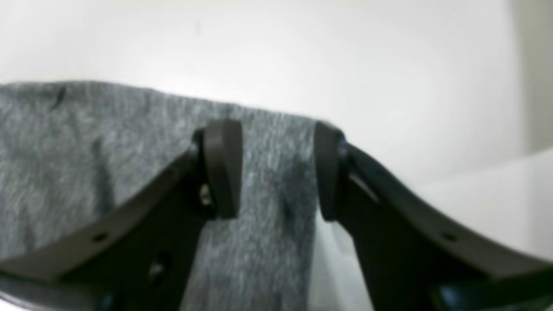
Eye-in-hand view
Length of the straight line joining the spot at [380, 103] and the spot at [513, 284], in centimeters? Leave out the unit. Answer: 13.7
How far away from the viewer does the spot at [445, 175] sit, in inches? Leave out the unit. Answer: 5.7
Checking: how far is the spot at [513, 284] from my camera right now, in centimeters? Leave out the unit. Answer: 4.0
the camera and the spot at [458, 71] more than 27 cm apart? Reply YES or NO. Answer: NO.
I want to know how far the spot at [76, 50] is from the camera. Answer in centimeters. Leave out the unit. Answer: 21.7
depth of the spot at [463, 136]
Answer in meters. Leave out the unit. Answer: 0.146
